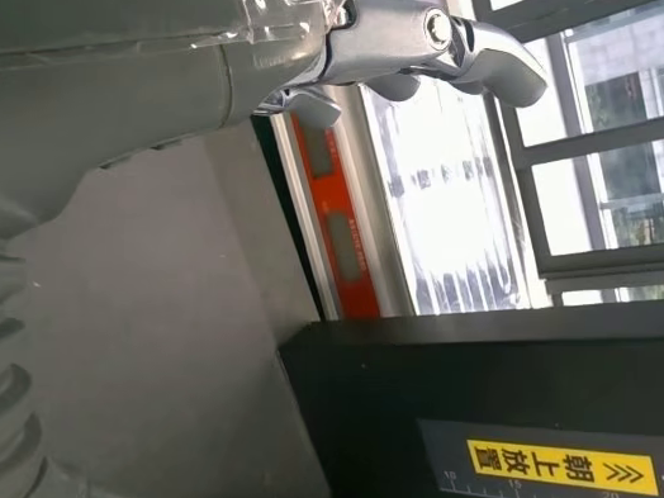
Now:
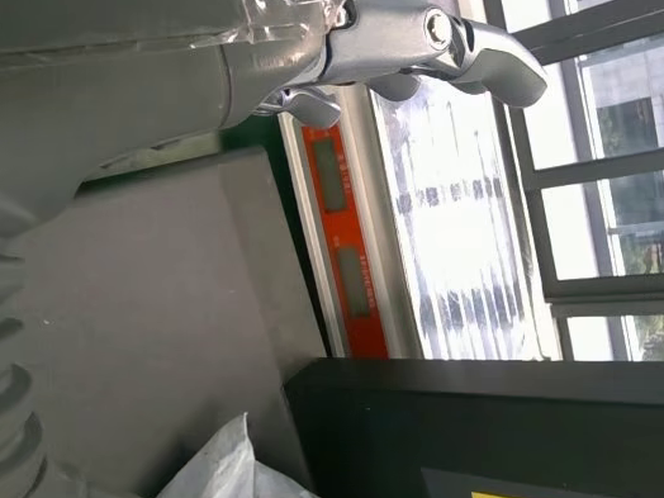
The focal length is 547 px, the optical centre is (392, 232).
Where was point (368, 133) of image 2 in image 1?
[352, 97]
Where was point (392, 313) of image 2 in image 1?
[383, 278]
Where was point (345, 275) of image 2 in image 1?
[335, 241]
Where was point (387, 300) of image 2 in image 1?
[378, 268]
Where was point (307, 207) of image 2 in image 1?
[295, 174]
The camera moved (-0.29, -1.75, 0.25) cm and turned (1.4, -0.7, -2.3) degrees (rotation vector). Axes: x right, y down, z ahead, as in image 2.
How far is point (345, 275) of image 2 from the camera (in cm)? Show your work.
Same point in image 1: (335, 241)
Lens distortion: small
Without the rotation = (335, 241) rotated by (-1.4, 0.7, 2.3) degrees = (341, 252)
Disparity in y = 252 - 275 = -23 px
Pixels from centre = 252 - 232 = 20 px
Depth = (focal length * move down - pixels from centre * move ahead) / disparity = (547 * (-1.75) - 20 * 0.25) / (-23) = (-957.25 - 5) / (-23) = -962.25 / (-23) = 41.8 cm
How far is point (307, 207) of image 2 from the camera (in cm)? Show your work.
Same point in image 1: (295, 174)
Lens distortion: small
Without the rotation = (295, 174) rotated by (-1.4, 0.7, 2.3) degrees = (304, 184)
Disparity in y = 184 - 207 = -23 px
Pixels from centre = 184 - 232 = -48 px
Depth = (focal length * move down - pixels from centre * move ahead) / disparity = (547 * (-1.75) - (-48) * 0.25) / (-23) = (-957.25 - (-12)) / (-23) = -945.25 / (-23) = 41.1 cm
